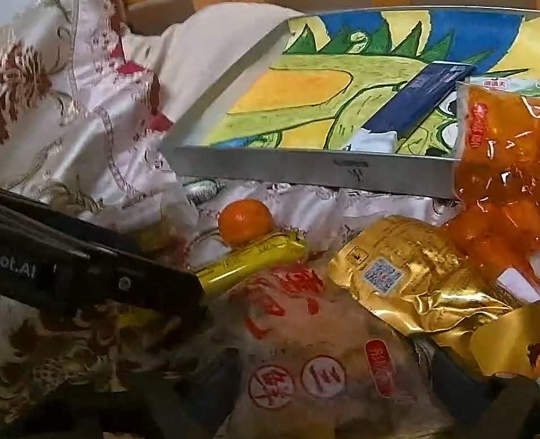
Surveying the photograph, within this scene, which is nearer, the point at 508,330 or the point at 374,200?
the point at 508,330

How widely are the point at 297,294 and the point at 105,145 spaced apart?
290mm

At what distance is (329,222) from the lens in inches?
10.15

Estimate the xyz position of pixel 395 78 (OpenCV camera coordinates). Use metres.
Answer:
(0.110, -0.130, 0.357)

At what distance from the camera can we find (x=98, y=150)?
1.212 ft

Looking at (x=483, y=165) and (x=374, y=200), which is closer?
(x=483, y=165)

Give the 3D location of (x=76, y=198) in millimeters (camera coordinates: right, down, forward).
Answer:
(-173, -21, 348)

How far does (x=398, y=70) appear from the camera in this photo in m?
0.365

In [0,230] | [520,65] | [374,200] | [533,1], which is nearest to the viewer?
[0,230]

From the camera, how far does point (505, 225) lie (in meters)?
0.179

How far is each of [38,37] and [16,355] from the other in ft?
1.238

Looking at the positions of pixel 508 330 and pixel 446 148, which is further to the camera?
pixel 446 148

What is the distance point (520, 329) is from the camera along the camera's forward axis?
13.2 centimetres

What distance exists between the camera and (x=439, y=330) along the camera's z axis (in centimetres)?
14.6

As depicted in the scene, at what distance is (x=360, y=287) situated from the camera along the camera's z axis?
16.4 cm

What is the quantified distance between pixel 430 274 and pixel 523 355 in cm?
5.1

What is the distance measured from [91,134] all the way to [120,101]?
5.4cm

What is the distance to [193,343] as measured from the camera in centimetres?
20.9

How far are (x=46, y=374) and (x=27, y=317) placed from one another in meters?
0.065

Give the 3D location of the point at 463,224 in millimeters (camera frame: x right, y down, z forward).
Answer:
(93, 1, 190)

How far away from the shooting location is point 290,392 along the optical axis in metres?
0.135

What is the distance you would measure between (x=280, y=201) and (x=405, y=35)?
248 millimetres

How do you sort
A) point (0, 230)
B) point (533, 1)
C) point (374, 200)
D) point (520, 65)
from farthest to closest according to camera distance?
point (533, 1) → point (520, 65) → point (374, 200) → point (0, 230)
